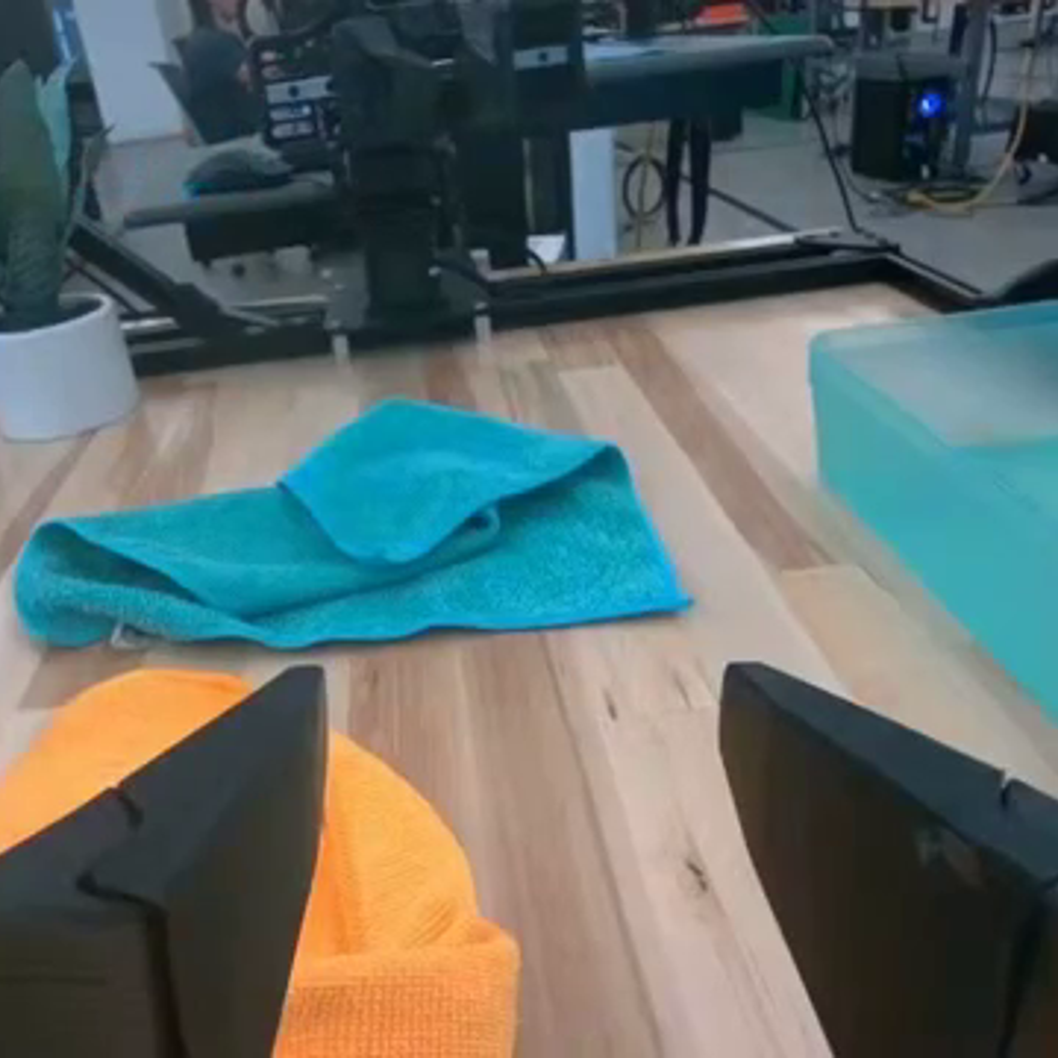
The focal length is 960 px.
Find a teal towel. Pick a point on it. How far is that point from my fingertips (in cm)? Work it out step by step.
Where the fingertips would meet: pixel (528, 696), depth ≈ 10.9 cm
Teal towel: pixel (459, 518), depth ≈ 42.3 cm
Ahead = object depth − fingertip depth = 42.3 − 10.9 = 31.4 cm
Right of the fingertips ≈ 0.0 cm
Down from the fingertips ≈ -2.5 cm
Distance = √(ahead² + right² + down²) = √(31.4² + 0.0² + (-2.5)²) = 31.5 cm
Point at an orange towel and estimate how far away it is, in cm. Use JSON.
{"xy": [407, 971], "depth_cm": 21.3}
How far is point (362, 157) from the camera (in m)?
0.648
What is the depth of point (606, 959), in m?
0.251
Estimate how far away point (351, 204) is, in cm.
67.8
